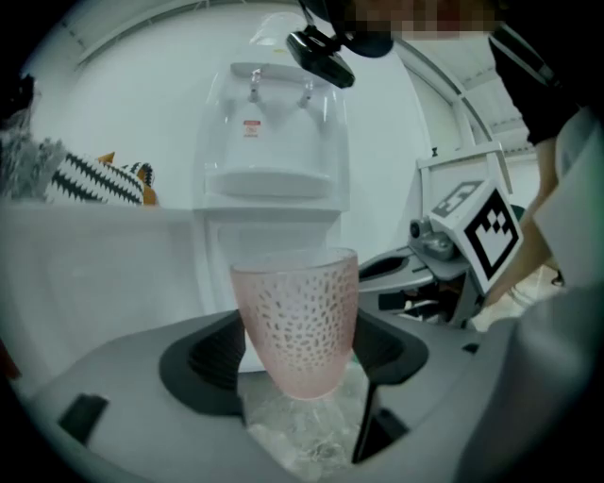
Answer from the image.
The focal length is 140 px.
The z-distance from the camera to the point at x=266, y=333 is 6 cm.
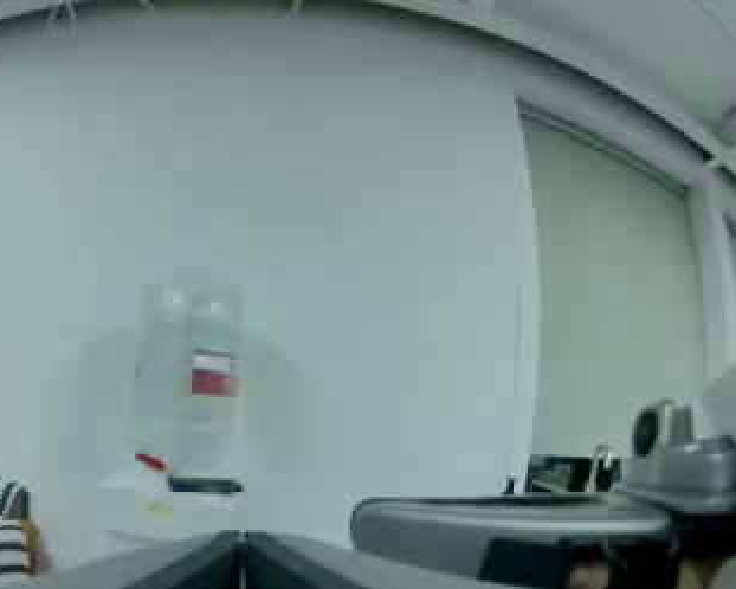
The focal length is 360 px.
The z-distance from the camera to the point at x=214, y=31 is 127 cm.
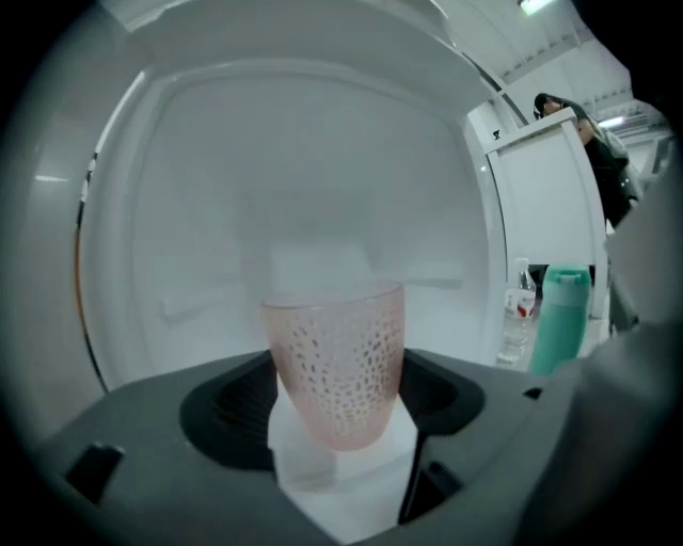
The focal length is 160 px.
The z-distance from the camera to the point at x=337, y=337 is 6 cm.
